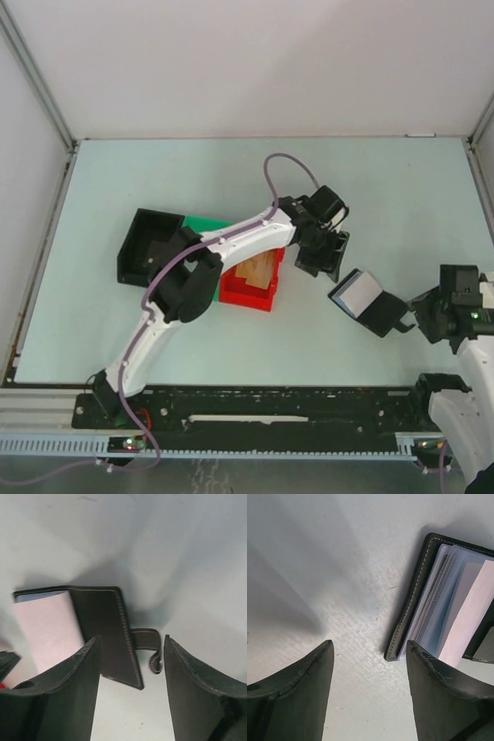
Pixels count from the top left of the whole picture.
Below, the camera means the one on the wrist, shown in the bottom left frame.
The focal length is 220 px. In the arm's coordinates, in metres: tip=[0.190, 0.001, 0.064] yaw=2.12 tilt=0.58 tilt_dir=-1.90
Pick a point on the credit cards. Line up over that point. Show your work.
Credit cards: at (49, 626)
Going straight down, the gripper lands at: (158, 608)
Error right in the image ≈ -0.112 m
Error up in the image ≈ -0.032 m
Image right, in the arm's axes = (cos(yaw), sin(yaw)) = (cos(2.12), sin(2.12)) = (-0.522, 0.853)
Image up, in the arm's axes = (-sin(yaw), cos(yaw)) = (-0.853, -0.522)
Move = error right × image right + error up × image up = -0.112 × (-0.522, 0.853) + (-0.032) × (-0.853, -0.522) = (0.086, -0.079) m
Target = tip + move = (0.190, 0.001) + (0.086, -0.079) = (0.276, -0.078) m
Distance to move = √(0.086² + (-0.079)²) = 0.117 m
Lined up to begin with (within 0.02 m)? 0.117 ≥ 0.02, so no
